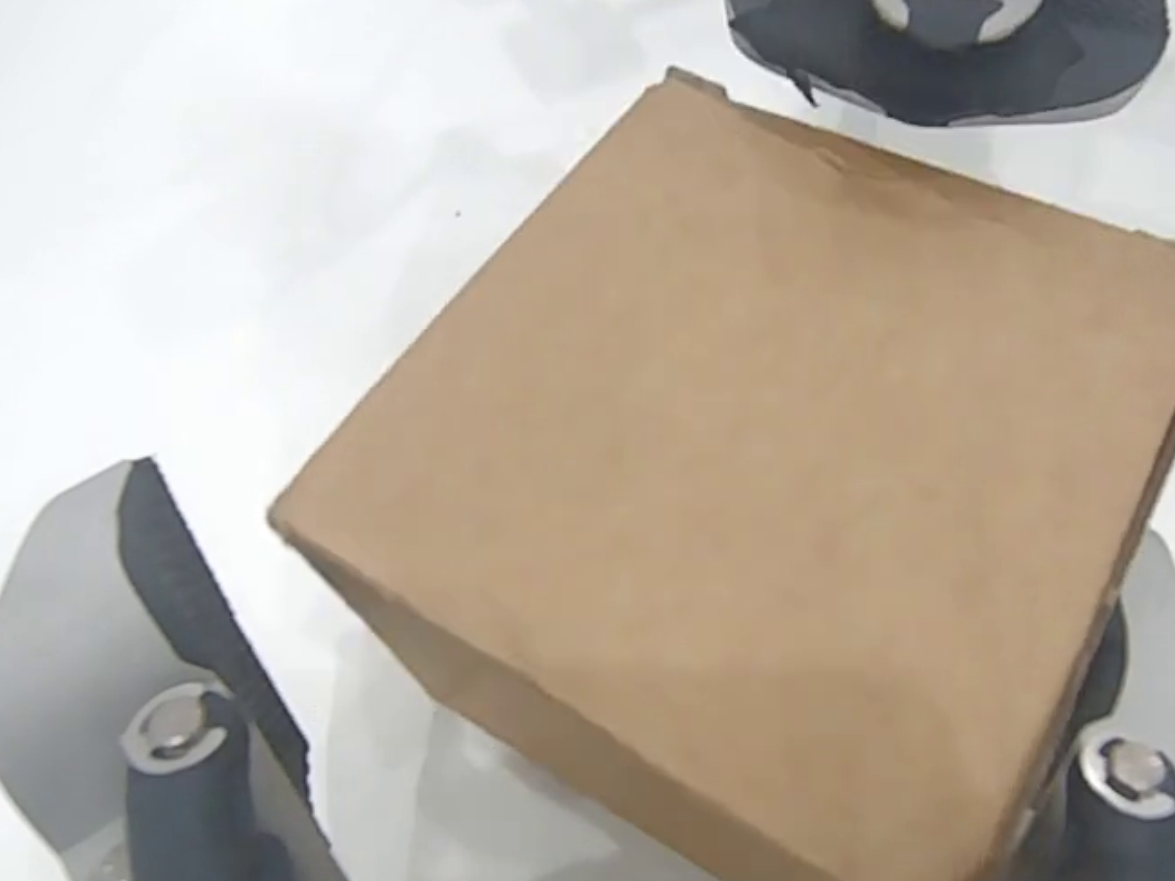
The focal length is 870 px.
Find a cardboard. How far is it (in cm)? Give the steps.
Location: (758, 496)
Endpoints: (449, 306), (1096, 640)
Size in the image = sqrt((1096 - 449)**2 + (640 - 306)**2) = 728 px
Physical size ~ 8.3 cm
Depth = focal length * physical size / size in the image = 870 * 8.3 / 728 = 9.9 cm
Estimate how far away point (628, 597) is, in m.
0.089
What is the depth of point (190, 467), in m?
0.186
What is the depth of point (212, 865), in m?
0.068
